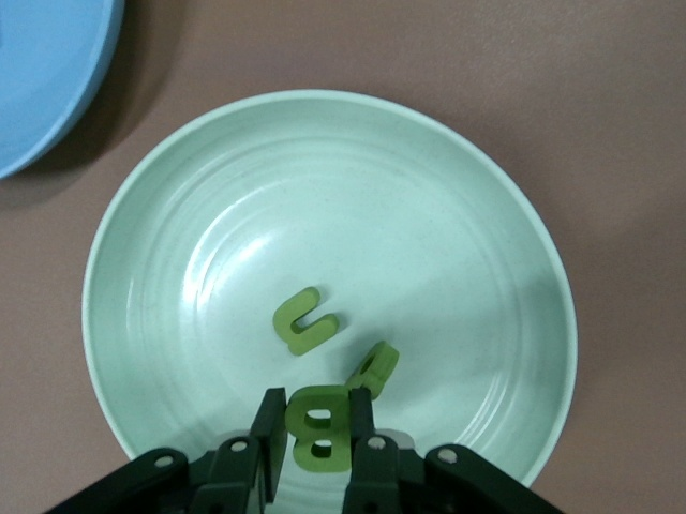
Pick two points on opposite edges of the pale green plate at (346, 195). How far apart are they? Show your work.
True span: about 18.6 cm
Edges: (88, 264), (570, 297)
Apparent span = sqrt((570 - 88)^2 + (297 - 264)^2) = 483 px
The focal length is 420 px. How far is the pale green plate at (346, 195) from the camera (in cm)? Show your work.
Depth = focal length * true span / apparent span = 420 * 18.6 / 483 = 16.2 cm
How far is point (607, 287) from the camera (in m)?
0.167
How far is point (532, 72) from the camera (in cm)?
15.8
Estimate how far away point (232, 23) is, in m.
0.173
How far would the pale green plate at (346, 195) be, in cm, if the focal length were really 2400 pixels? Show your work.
Depth = focal length * true span / apparent span = 2400 * 18.6 / 483 = 92.4 cm
